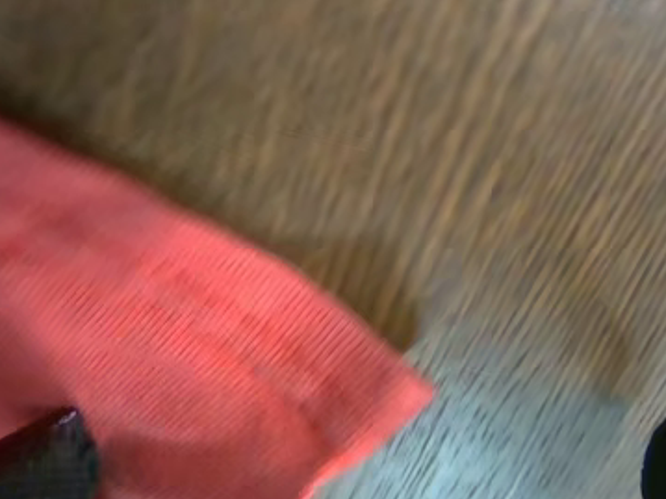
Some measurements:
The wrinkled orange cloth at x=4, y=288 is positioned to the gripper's left.
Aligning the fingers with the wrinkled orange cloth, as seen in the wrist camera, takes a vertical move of 3.0 cm up.
